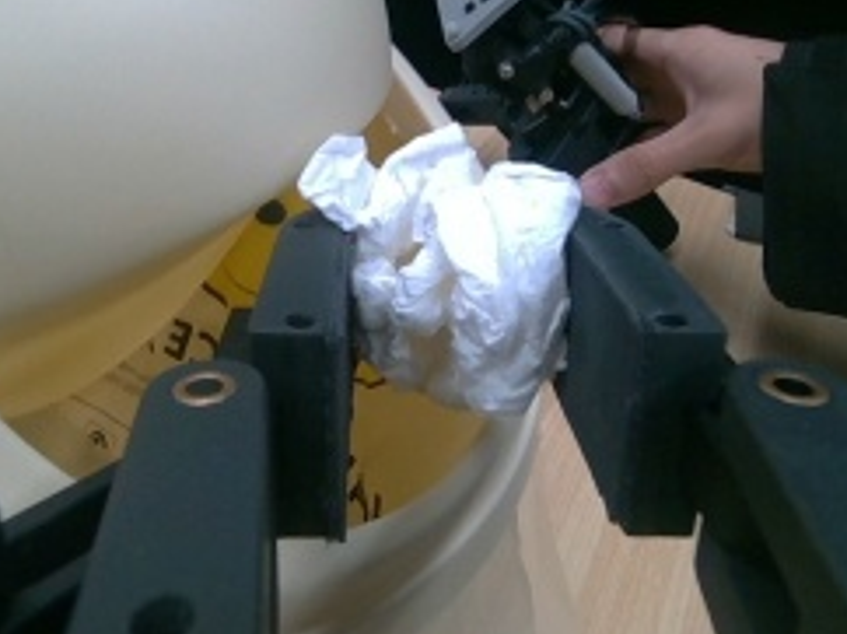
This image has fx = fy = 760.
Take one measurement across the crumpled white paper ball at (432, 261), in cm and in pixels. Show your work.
Actual span ≈ 3.8 cm
Edges: (421, 391), (445, 126)
Apparent span = sqrt((445 - 421)^2 + (391 - 126)^2) = 266 px
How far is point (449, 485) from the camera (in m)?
0.107
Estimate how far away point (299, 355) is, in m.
0.074
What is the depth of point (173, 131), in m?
0.094
